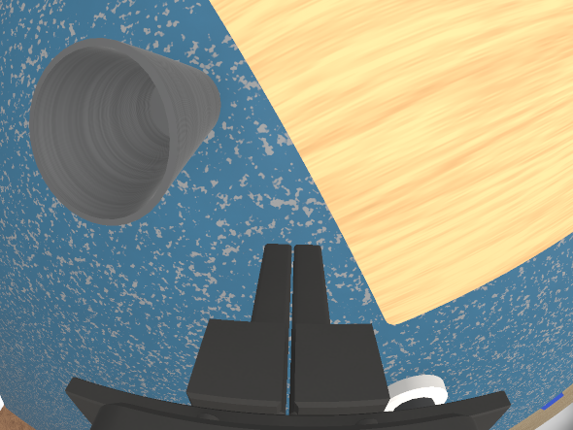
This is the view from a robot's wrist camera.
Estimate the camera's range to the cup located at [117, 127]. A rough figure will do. 6 inches.
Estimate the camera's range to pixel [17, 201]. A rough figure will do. 9 inches.
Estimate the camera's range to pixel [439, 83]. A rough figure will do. 7 inches.
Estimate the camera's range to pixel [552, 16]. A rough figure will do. 5 inches.
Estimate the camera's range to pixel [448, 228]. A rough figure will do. 8 inches.
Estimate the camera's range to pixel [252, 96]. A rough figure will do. 7 inches.
